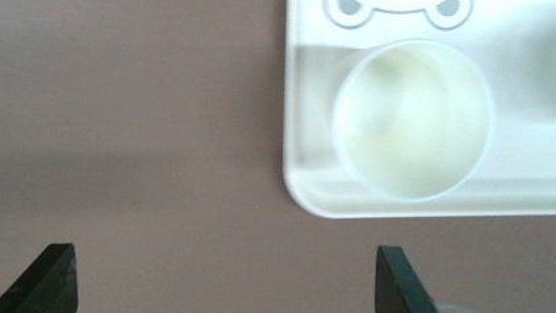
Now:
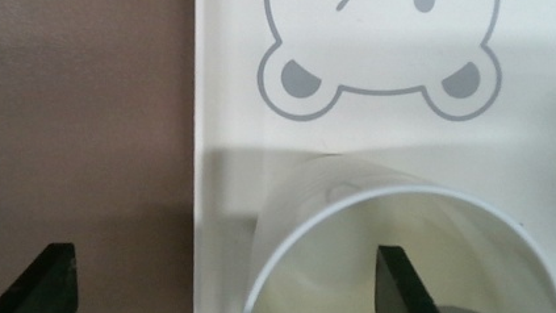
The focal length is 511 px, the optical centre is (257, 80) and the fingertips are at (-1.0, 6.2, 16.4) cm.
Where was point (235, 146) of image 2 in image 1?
[310, 45]
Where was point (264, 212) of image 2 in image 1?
[329, 84]
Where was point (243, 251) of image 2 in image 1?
[314, 109]
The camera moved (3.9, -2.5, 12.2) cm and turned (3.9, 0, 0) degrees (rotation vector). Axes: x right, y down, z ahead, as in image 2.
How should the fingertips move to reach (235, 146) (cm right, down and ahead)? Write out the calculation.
In image 1: (310, 45)
Lens distortion: small
Corrected for the turn = (310, 45) rotated by (-3.9, 0, 0) degrees = (310, 80)
Disparity in x = 310 - 235 = 75 px
Pixels from centre = 310 - 257 = 53 px
Depth = (focal length · move right - pixels from centre · move ahead) / disparity = (511 · 3.9 - 53 · 12.2) / 75 = (1992.9 - 646.6) / 75 = 1346.3 / 75 = 18.0 cm
Right of the camera = (x - centre x) · depth / focal length = (235 - 257) · 18.0 / 511 = -0.8 cm
Down from the camera = (y - centre y) · depth / focal length = (146 - 80) · 18.0 / 511 = 2.3 cm
Offset = (right, down, depth) - fingertips = (-0.8, 2.3, 18.0) - (-1.0, 6.2, 16.4) = (0.2, -3.9, 1.6) cm
Would closing now pinch that exact spot? no
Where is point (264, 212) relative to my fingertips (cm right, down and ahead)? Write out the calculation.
In image 1: (329, 84)
Lens distortion: small
Corrected for the turn = (329, 84) rotated by (-3.9, 0, 0) degrees = (329, 119)
Disparity in y = 119 - 212 = -93 px
Pixels from centre = 119 - 80 = 39 px
Depth = (focal length · move down - pixels from centre · move ahead) / disparity = (511 · (-2.5) - 39 · 12.2) / (-93) = (-1277.5 - 475.8) / (-93) = -1753.3 / (-93) = 18.9 cm
Right of the camera = (x - centre x) · depth / focal length = (264 - 257) · 18.9 / 511 = 0.3 cm
Down from the camera = (y - centre y) · depth / focal length = (212 - 80) · 18.9 / 511 = 4.9 cm
Offset = (right, down, depth) - fingertips = (0.3, 4.9, 18.9) - (-1.0, 6.2, 16.4) = (1.3, -1.3, 2.5) cm
Would closing now pinch that exact spot? no
